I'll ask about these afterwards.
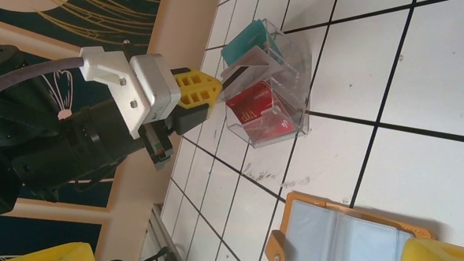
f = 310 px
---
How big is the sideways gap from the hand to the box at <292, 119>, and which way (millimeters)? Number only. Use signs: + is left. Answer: -52
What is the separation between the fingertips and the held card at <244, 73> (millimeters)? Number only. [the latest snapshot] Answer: 291
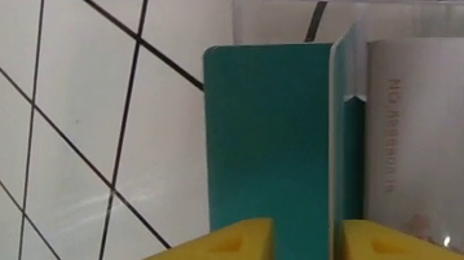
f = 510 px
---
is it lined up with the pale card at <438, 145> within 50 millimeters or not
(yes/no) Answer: yes
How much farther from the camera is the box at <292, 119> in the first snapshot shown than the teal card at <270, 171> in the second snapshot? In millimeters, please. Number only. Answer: 209
